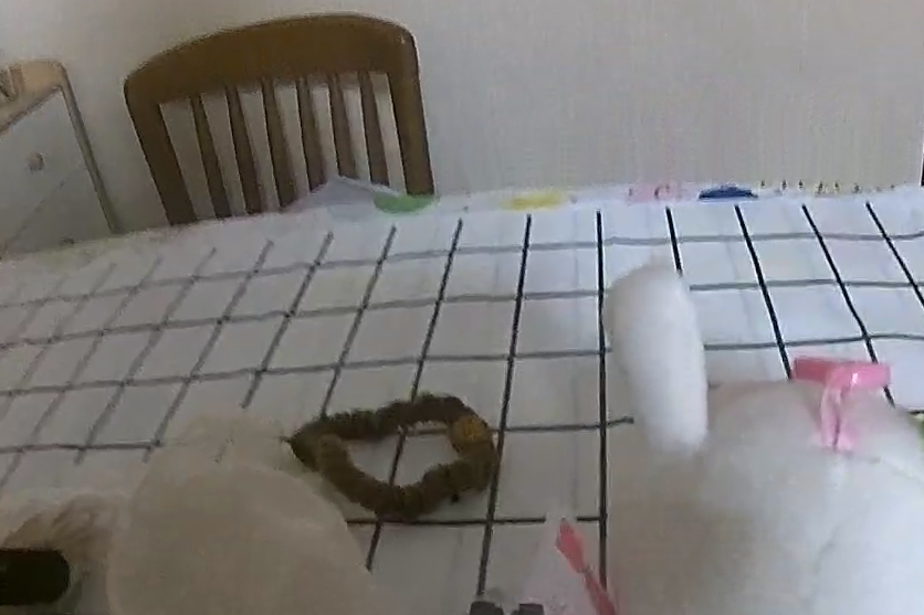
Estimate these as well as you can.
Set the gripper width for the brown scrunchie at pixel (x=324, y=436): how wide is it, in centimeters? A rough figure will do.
about 6 cm
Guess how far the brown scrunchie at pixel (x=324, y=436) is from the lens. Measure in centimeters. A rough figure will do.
about 29 cm
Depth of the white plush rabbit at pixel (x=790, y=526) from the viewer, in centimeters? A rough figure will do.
about 16 cm
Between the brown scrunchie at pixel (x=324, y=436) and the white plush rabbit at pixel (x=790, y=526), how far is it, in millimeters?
about 183 mm
